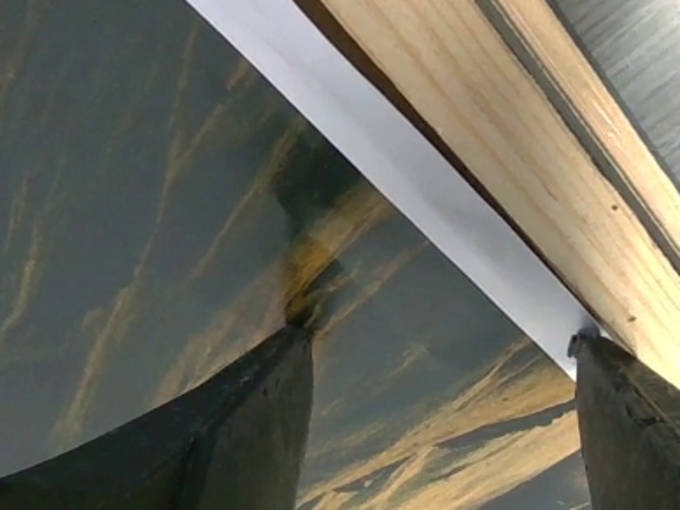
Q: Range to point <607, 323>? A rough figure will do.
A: Somewhere near 14 cm.
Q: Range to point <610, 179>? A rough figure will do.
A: Somewhere near 12 cm.
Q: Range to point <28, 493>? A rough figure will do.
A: Somewhere near 8 cm.
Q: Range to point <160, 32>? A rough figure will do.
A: Somewhere near 11 cm.
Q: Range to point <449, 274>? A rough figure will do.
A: Somewhere near 14 cm.
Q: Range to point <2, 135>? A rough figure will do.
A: Somewhere near 13 cm.
